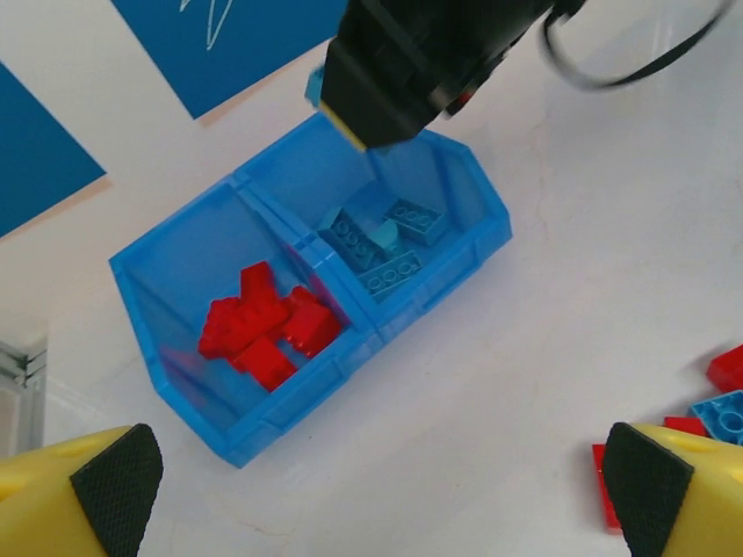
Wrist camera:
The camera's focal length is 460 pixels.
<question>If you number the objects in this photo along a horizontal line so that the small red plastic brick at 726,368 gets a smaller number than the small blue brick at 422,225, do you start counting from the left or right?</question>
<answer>right</answer>
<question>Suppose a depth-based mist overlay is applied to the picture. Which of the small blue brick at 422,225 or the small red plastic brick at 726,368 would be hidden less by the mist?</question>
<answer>the small red plastic brick</answer>
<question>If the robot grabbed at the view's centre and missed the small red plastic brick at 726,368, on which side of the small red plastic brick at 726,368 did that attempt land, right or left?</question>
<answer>left</answer>
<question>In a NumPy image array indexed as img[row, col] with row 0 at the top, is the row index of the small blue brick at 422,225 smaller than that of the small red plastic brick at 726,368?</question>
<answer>yes</answer>
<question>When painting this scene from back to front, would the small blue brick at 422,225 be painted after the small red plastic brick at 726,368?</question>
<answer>no</answer>
